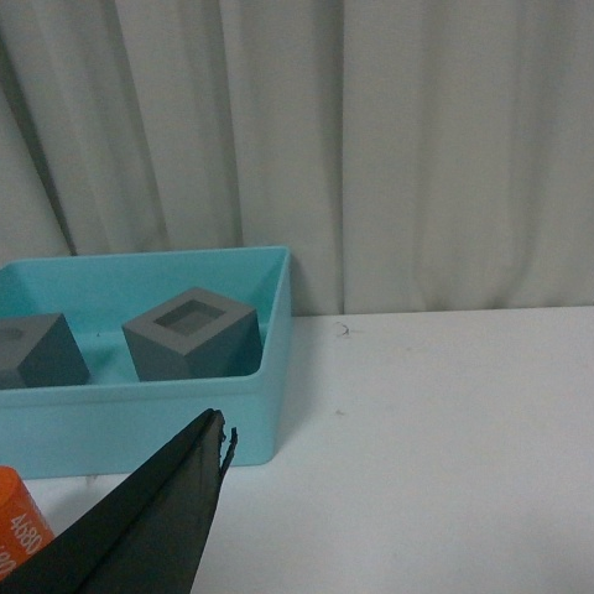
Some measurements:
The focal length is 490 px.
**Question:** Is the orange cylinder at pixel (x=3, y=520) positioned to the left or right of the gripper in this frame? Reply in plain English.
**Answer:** Measured against the claw, the orange cylinder at pixel (x=3, y=520) lies left.

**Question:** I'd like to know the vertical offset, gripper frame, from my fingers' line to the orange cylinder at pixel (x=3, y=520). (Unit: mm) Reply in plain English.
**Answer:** Aligning the fingers with the orange cylinder at pixel (x=3, y=520), as seen in the wrist camera, takes a vertical move of 198 mm down.

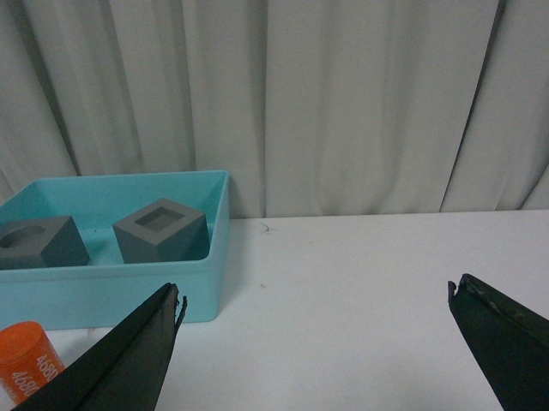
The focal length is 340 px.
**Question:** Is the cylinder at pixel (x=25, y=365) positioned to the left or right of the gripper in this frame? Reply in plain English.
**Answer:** Measured against the claw, the cylinder at pixel (x=25, y=365) lies left.

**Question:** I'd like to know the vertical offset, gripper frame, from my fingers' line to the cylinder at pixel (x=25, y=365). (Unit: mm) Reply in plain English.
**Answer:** Aligning the fingers with the cylinder at pixel (x=25, y=365), as seen in the wrist camera, takes a vertical move of 200 mm down.

